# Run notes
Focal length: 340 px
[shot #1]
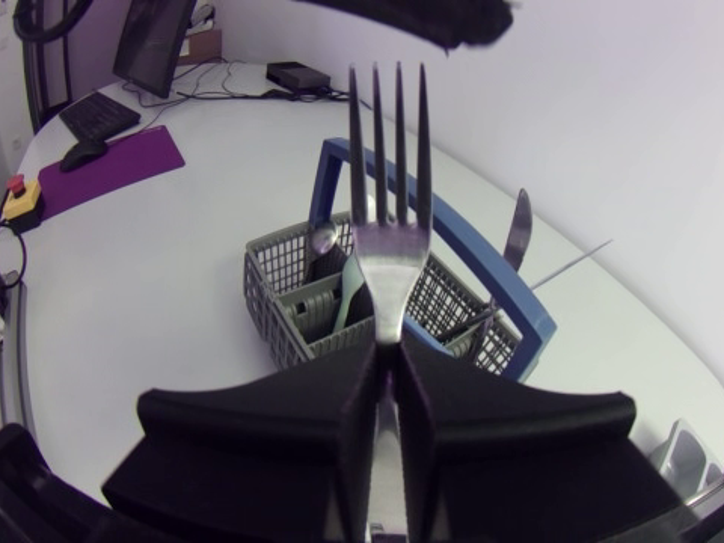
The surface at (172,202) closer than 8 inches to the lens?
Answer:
no
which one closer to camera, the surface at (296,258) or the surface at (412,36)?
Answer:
the surface at (296,258)
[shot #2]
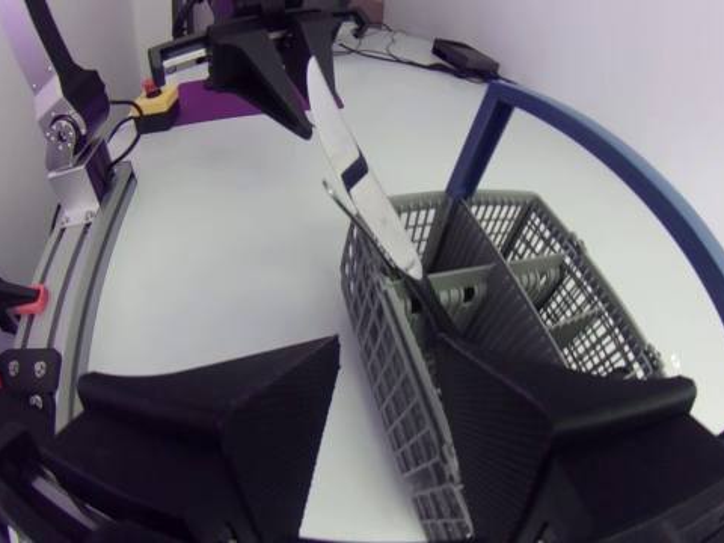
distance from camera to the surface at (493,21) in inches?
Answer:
~33 inches
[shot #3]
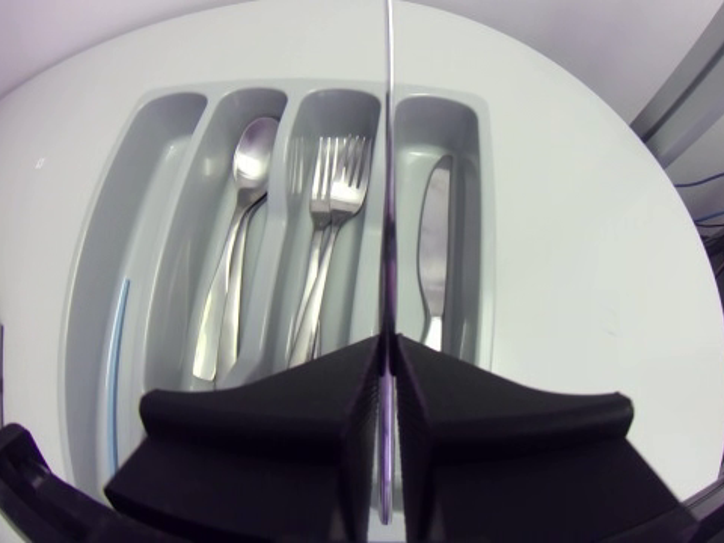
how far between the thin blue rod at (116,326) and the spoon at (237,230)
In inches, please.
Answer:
~5 inches
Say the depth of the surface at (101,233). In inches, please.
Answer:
~8 inches
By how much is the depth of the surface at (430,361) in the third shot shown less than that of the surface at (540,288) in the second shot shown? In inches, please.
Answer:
6 inches
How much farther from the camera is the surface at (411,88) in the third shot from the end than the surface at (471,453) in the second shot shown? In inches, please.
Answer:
27 inches
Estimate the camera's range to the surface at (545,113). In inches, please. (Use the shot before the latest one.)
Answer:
~5 inches
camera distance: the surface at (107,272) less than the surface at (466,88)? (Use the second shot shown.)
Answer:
yes
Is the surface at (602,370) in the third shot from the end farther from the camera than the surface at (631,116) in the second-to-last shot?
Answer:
no
